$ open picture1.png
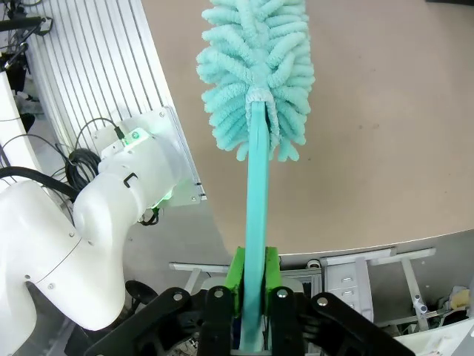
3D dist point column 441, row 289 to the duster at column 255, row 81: 225 centimetres
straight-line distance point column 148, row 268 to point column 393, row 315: 205 centimetres
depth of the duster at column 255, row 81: 12 centimetres
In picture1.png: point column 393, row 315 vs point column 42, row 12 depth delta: 123 centimetres
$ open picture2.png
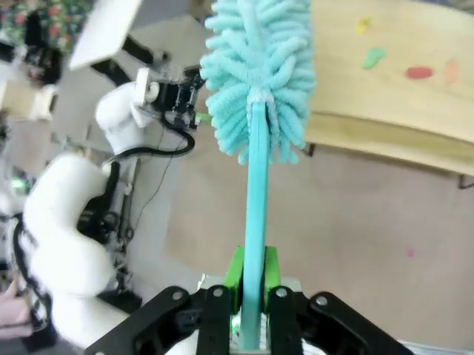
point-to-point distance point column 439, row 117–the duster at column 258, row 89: 26 centimetres
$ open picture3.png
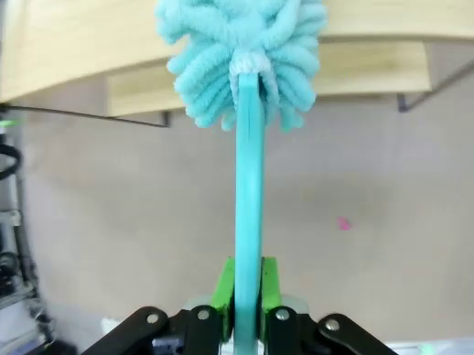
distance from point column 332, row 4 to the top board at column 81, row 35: 17 centimetres
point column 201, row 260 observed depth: 57 centimetres
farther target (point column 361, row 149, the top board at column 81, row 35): point column 361, row 149
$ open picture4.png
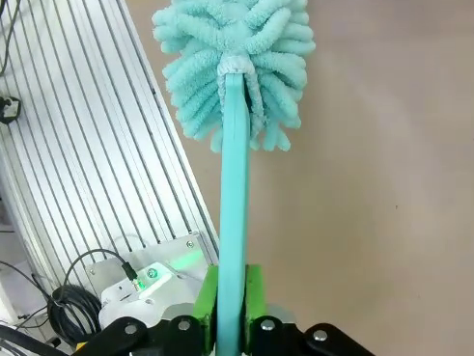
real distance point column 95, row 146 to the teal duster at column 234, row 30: 47 centimetres
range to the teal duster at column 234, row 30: 13 centimetres
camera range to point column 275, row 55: 13 centimetres
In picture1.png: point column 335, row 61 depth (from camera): 31 centimetres
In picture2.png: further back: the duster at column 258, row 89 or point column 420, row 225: point column 420, row 225
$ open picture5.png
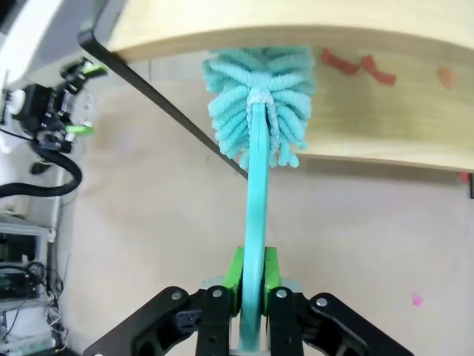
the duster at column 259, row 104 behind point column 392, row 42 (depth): 4 centimetres
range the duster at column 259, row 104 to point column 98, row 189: 51 centimetres
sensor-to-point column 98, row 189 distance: 53 centimetres
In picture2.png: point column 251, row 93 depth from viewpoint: 12 centimetres
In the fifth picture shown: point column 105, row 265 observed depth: 49 centimetres
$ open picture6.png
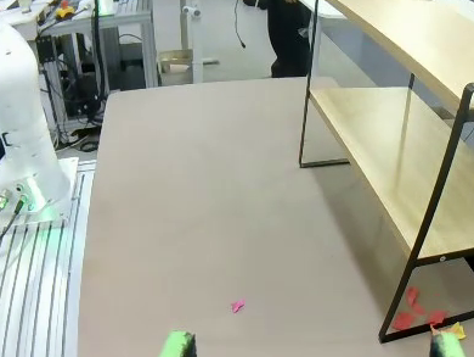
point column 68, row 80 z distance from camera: 247 centimetres
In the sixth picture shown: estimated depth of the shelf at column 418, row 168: 56 centimetres
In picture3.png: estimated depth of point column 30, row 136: 67 centimetres
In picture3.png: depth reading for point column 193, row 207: 57 centimetres
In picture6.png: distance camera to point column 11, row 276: 80 centimetres
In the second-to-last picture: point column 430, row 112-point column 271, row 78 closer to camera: point column 271, row 78
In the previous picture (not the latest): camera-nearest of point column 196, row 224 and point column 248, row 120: point column 248, row 120
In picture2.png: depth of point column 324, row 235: 62 centimetres
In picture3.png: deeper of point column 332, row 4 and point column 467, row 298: point column 467, row 298
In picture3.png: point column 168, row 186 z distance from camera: 58 centimetres
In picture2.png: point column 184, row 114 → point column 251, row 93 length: 50 centimetres
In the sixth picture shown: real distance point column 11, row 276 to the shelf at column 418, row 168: 77 centimetres
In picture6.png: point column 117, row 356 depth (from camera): 52 centimetres
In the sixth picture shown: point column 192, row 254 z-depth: 66 centimetres
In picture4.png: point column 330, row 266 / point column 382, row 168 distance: 11 centimetres
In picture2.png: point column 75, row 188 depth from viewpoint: 46 centimetres
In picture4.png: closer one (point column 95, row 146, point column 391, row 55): point column 391, row 55
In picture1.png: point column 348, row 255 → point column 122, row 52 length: 157 centimetres
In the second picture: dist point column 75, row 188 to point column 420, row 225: 75 centimetres
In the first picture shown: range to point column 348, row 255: 152 centimetres
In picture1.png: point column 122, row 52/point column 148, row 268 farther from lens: point column 148, row 268
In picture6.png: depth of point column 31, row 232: 90 centimetres
